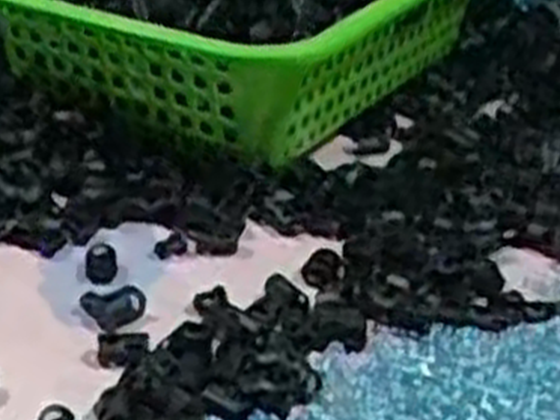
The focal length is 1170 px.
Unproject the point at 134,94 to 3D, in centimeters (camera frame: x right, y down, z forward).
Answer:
(-7.3, -5.8, 58.3)

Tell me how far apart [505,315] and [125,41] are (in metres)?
0.224

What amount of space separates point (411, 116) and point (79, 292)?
0.258 metres

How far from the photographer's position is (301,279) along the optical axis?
0.504 metres

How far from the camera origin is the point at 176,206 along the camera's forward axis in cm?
54.9

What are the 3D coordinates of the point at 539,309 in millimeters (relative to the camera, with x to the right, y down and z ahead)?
(101, 39, 468)

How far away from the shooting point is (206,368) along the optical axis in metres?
0.427

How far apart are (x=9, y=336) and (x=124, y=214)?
0.352ft

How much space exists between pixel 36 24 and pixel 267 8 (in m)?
0.123

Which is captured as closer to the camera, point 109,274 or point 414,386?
point 414,386

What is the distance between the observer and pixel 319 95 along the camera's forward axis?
580 mm

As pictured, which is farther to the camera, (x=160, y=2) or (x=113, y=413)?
(x=160, y=2)

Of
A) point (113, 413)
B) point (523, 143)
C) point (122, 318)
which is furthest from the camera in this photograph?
point (523, 143)

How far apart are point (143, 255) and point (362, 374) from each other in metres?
0.133

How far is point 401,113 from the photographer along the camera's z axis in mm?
668

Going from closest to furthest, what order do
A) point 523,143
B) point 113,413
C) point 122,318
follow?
point 113,413, point 122,318, point 523,143

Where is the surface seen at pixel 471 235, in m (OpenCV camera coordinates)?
(0.086, 0.011, 0.535)

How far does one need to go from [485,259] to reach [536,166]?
4.06 inches

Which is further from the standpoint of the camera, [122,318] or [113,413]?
[122,318]

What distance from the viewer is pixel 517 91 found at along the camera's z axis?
70.5cm

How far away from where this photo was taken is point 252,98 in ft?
1.797

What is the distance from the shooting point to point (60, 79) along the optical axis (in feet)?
1.982

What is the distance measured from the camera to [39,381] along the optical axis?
1.414ft
